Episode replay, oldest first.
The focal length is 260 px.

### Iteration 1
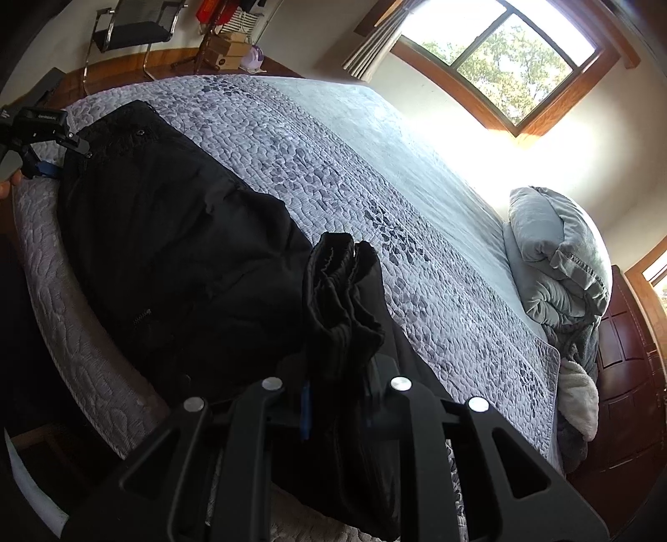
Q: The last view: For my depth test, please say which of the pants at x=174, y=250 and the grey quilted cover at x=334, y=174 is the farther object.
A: grey quilted cover
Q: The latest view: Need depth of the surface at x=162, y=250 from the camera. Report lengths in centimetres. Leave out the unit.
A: 20.5

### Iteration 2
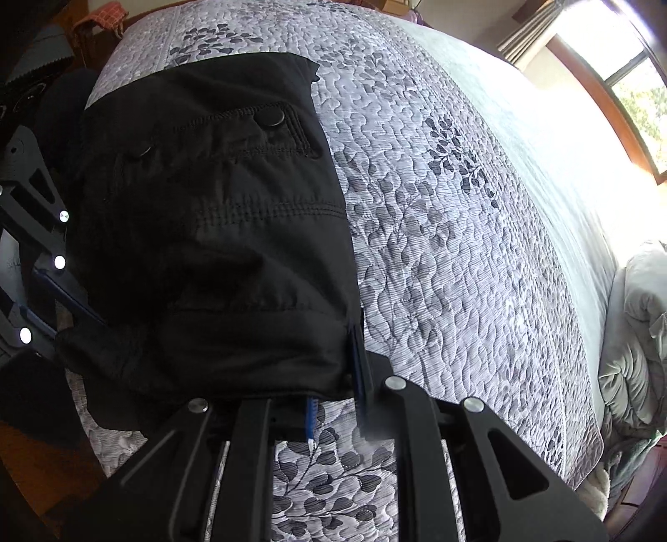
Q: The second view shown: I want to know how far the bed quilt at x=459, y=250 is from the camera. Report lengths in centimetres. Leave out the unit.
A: 27.2
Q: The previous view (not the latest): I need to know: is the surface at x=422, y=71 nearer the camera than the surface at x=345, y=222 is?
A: no
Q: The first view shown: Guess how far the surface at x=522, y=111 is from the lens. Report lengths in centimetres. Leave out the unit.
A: 128.8
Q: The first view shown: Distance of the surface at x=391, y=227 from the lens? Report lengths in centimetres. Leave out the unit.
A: 54.3
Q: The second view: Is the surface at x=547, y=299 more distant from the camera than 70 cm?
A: no
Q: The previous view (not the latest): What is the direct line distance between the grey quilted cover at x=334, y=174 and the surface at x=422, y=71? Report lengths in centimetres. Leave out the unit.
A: 174.0
